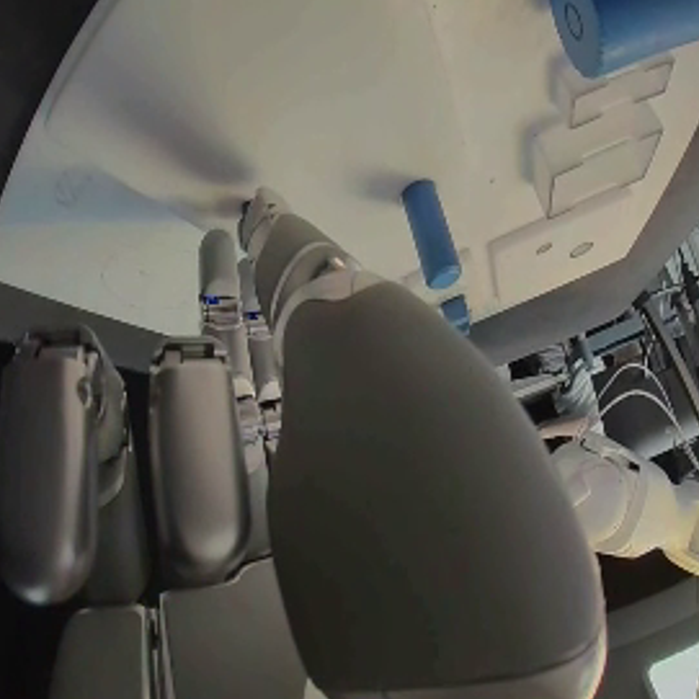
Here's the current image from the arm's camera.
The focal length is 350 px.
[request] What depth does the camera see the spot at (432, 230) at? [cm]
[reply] about 14.1 cm
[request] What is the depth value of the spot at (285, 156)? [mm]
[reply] about 129 mm
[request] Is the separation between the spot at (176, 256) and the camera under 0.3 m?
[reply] yes
